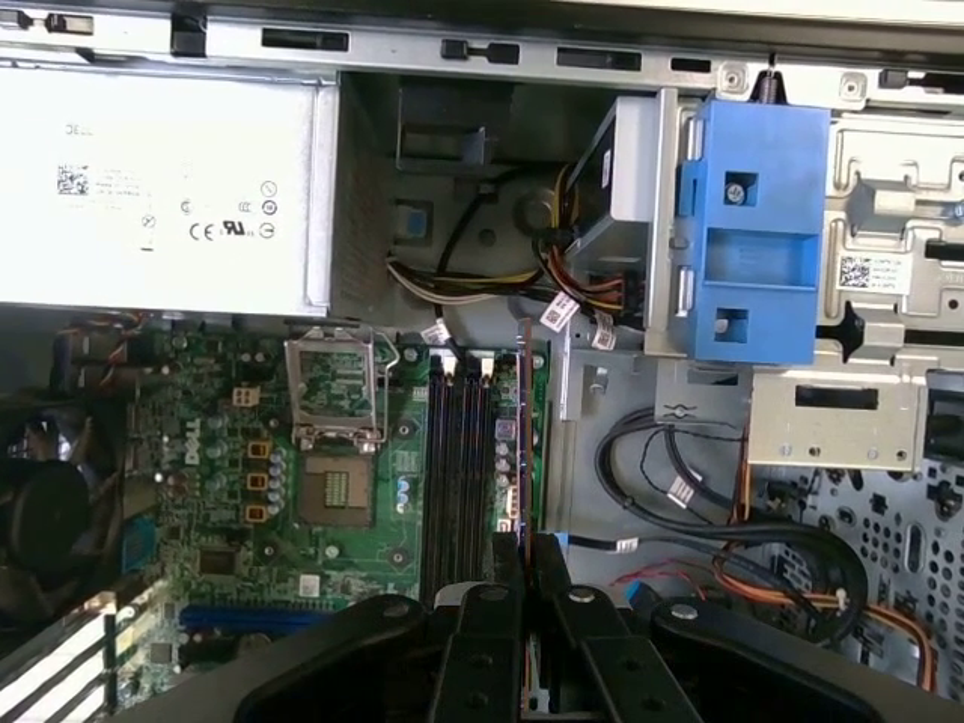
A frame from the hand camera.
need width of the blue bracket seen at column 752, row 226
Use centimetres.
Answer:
approximately 4.5 centimetres
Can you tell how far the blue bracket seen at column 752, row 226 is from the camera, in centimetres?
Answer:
approximately 18.6 centimetres
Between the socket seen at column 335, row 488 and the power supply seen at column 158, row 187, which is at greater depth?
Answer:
the socket
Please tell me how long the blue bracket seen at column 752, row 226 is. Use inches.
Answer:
approximately 3.2 inches
